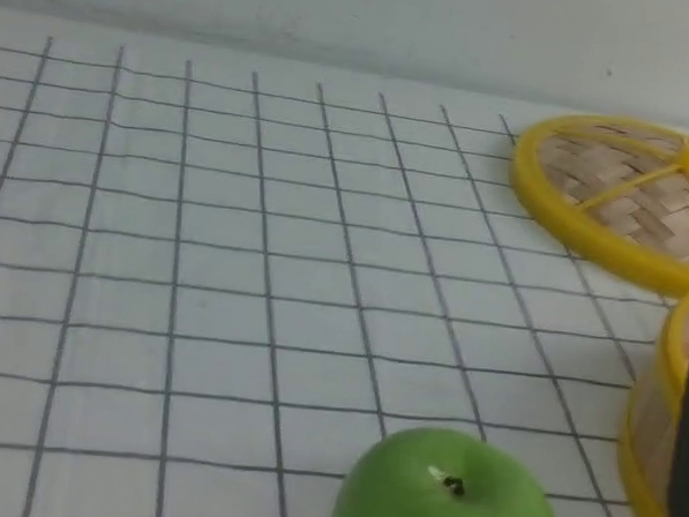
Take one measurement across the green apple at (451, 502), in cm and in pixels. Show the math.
Real size ~ 7.1 cm
Edge pixels: (336, 502), (547, 502)
Size in pixels = 547 - 336 = 211 px
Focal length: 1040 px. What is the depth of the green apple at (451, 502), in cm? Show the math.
Distance = focal length * real size / size in pixels = 1040 * 7.1 / 211 = 35.0 cm
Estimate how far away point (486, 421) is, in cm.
48.3
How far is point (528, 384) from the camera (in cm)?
51.5
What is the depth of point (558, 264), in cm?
62.3
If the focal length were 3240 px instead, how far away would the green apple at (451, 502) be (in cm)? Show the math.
Distance = focal length * real size / size in pixels = 3240 * 7.1 / 211 = 109.0 cm
